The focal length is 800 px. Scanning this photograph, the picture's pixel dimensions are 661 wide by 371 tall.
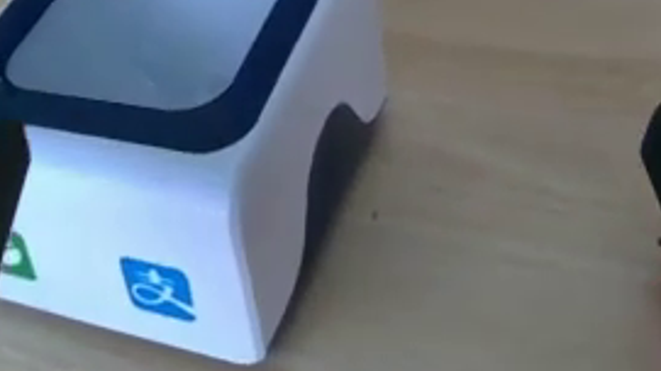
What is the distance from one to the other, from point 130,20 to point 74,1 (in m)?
0.020

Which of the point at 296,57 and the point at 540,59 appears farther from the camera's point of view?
the point at 540,59

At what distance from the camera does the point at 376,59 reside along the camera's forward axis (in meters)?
0.243

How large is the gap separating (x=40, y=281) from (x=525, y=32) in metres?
0.182

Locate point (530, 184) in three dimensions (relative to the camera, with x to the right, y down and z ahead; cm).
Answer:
(5.7, 0.0, 23.2)

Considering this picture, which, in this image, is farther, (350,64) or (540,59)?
(540,59)

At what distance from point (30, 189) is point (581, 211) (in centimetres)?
14.4

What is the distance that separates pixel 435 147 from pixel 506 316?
0.064m

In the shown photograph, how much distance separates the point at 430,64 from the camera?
27.7 centimetres

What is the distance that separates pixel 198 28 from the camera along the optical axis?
0.199 metres

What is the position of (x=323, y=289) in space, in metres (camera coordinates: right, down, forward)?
(-0.002, 0.028, 0.213)

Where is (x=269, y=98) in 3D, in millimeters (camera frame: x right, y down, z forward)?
(-14, -19, 176)

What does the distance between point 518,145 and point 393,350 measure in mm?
80

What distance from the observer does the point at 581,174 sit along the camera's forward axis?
0.232 m

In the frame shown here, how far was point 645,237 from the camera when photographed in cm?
21.5

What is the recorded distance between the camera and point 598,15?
0.286m

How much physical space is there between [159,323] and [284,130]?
55mm

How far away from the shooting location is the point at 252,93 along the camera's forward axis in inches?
7.00

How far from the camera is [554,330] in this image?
198mm

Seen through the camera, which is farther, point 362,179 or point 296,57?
point 362,179

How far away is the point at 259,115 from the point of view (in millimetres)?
173
